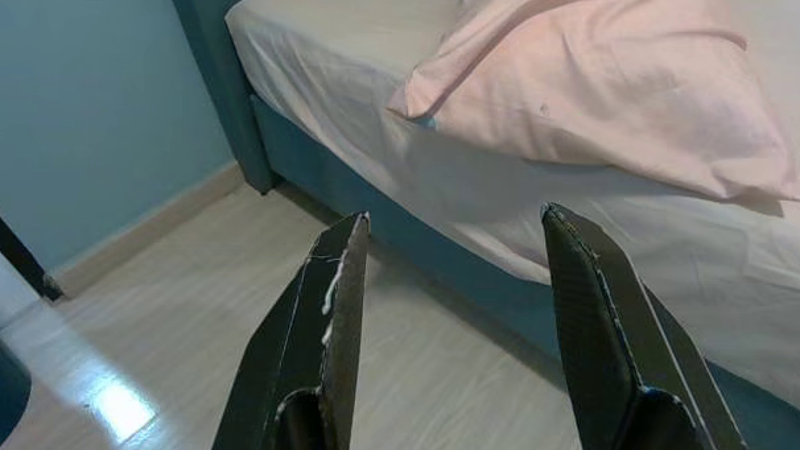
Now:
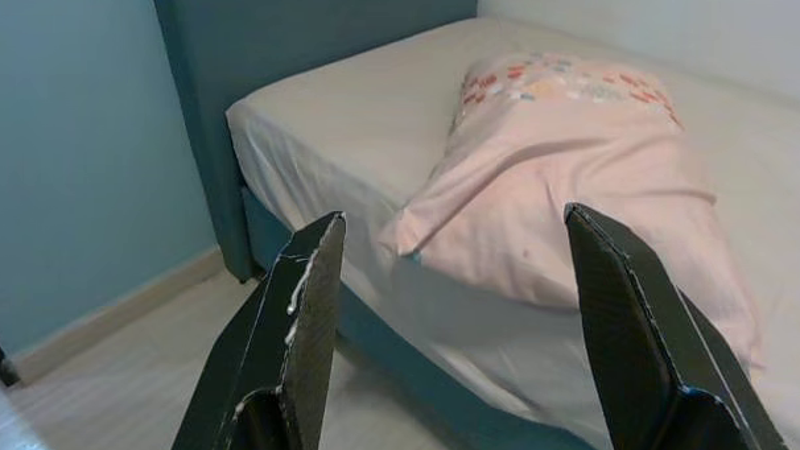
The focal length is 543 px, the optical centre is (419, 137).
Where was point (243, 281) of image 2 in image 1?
[264, 193]
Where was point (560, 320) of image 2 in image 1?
[585, 177]
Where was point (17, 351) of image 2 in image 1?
[56, 267]
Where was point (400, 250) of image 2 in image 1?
[411, 111]
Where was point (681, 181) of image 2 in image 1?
[708, 22]
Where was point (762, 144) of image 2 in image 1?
[794, 0]
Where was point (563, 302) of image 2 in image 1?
[587, 159]
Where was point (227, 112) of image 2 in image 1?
[226, 17]
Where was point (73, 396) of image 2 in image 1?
[114, 306]
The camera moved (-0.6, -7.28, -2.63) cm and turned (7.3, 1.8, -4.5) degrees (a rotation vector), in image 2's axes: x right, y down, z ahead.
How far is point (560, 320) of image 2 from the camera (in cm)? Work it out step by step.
In image 1: (585, 177)
Lens distortion: small
Corrected for the turn = (585, 177) rotated by (-7.3, -1.8, 4.5) degrees = (563, 259)
Shift in y = 259 - 320 = -61 px
Pixels from centre = 259 - 137 = 122 px
Depth = (focal length * move down - pixels from centre * move ahead) / shift = (543 * (-7.28) - 122 * (-2.63)) / (-61) = (-3953.04 - (-320.86)) / (-61) = -3632.18 / (-61) = 59.5 cm
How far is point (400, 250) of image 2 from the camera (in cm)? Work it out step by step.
In image 1: (411, 111)
Lens distortion: small
Corrected for the turn = (411, 111) rotated by (-7.3, -1.8, 4.5) degrees = (393, 179)
Shift in y = 179 - 250 = -71 px
Pixels from centre = 179 - 137 = 42 px
Depth = (focal length * move down - pixels from centre * move ahead) / shift = (543 * (-7.28) - 42 * (-2.63)) / (-71) = (-3953.04 - (-110.46)) / (-71) = -3842.58 / (-71) = 54.1 cm
